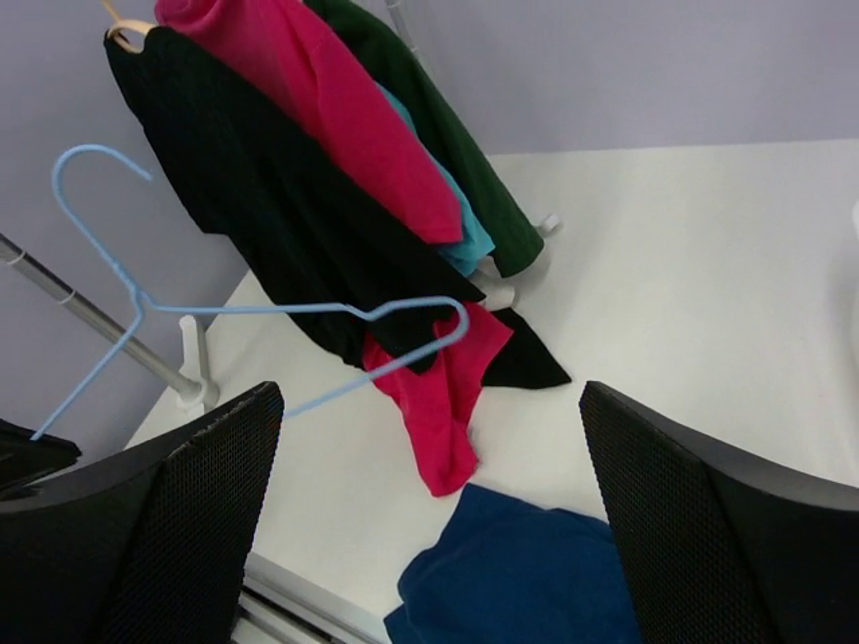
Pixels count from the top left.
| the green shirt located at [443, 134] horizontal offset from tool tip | right by 0.012 meters |
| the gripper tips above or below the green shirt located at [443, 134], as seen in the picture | below |
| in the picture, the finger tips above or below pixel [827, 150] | below |
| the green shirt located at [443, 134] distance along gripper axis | 0.396 meters |
